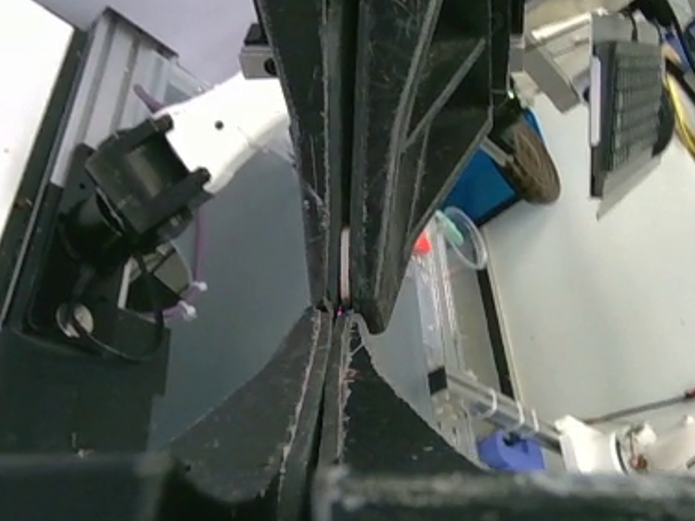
Operator: What's the depth to the spot at [295, 212]? A rough figure will do.
Robot: 87 cm.
Operator: From this vantage point, how far off is the spot at [349, 195]? A rough figure will do.
Robot: 15 cm.
Operator: In this image, which is closer: the spot at [214, 232] or the spot at [95, 356]?
Robot: The spot at [95, 356].
